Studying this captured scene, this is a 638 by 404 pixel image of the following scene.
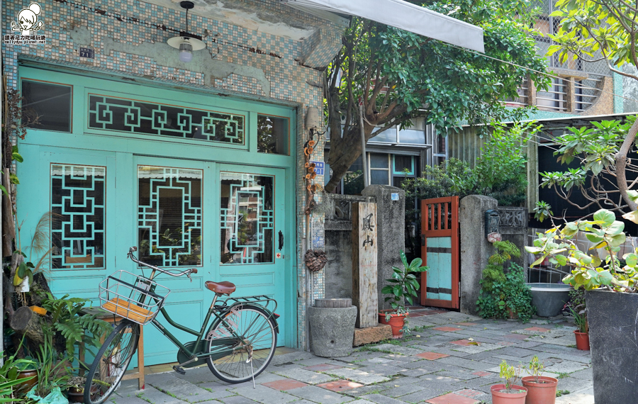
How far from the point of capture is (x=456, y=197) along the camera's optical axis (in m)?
9.54

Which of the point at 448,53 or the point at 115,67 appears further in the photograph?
the point at 448,53

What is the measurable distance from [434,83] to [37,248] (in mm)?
5365

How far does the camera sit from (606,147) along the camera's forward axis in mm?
5711

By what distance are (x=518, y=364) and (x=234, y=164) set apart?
3.95 meters

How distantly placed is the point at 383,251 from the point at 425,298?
2.95 meters

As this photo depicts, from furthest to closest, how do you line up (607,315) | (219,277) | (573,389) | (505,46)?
(505,46), (219,277), (573,389), (607,315)

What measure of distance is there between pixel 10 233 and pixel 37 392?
4.27 feet

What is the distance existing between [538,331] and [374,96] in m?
4.42

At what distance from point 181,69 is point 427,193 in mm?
7295

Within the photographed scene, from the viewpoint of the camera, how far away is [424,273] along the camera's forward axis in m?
10.2

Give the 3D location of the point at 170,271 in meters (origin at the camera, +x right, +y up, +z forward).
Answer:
(-1.62, -0.75, 5.64)

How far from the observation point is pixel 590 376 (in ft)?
17.3

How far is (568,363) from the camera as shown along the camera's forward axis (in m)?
5.76

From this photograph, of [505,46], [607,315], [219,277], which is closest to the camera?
[607,315]

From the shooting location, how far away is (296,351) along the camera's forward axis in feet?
20.9

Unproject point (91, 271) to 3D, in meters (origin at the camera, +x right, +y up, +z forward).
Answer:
(-2.24, -0.68, 5.08)

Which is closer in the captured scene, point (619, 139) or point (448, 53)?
point (619, 139)

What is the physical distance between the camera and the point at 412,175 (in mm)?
13781

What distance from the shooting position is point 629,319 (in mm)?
3922

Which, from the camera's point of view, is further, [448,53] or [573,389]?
[448,53]

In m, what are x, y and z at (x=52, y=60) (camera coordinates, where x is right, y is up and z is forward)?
(-2.45, 1.30, 4.77)

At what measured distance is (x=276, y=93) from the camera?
6270 mm
